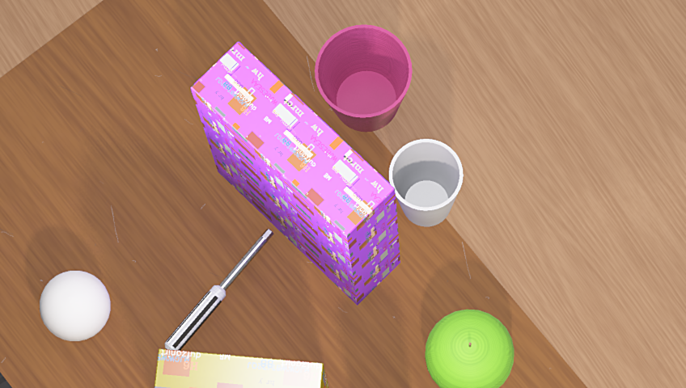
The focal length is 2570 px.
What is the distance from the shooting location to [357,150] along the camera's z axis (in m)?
2.485

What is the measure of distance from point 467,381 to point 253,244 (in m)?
0.254

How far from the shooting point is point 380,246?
2.320 metres

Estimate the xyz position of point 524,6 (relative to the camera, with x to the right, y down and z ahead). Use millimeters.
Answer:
(178, -184, 2516)

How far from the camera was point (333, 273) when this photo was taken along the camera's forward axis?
7.890 ft

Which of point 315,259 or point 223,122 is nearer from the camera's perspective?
point 223,122

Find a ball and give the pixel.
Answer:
(74,305)

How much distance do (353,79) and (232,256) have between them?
210 millimetres

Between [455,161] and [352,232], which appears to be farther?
[455,161]

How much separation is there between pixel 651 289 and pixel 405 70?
313 millimetres

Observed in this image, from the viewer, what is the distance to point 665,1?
8.241ft

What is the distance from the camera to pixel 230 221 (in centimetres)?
247.1

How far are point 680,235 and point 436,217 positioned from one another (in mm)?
239

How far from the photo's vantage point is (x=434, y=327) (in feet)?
7.841

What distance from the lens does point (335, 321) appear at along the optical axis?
244.3 centimetres

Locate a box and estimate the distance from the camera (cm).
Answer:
(298, 173), 219.1 cm

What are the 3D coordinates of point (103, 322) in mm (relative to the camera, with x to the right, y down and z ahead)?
(-225, 121, 2411)

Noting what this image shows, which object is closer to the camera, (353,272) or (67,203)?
(353,272)

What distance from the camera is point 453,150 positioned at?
8.142ft
